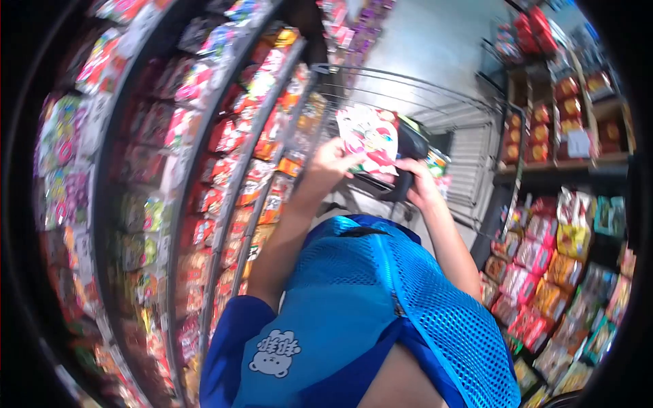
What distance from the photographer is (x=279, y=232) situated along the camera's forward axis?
1.152 ft

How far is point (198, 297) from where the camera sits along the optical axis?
680 millimetres

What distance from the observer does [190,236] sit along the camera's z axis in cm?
57.6

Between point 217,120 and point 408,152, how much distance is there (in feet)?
1.685

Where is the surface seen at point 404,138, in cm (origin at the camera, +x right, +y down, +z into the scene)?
(14.9, -11.6, 35.7)

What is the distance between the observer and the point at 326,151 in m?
0.364

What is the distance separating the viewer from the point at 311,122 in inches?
45.44

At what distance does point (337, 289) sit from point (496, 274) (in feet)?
4.631

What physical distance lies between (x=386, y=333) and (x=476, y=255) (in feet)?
5.067

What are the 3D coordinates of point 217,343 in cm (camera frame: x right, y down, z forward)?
(-14.3, 19.1, 20.3)

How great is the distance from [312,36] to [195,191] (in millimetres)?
710

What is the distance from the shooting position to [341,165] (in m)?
0.351

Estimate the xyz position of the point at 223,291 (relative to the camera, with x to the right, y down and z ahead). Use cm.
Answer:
(-50.6, 45.8, 88.9)

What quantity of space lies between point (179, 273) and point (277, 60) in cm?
81.1

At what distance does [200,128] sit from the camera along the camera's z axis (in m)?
0.394

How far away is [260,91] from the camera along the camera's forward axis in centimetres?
59.3

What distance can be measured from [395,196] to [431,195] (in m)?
0.083

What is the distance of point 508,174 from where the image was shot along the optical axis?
3.440 feet
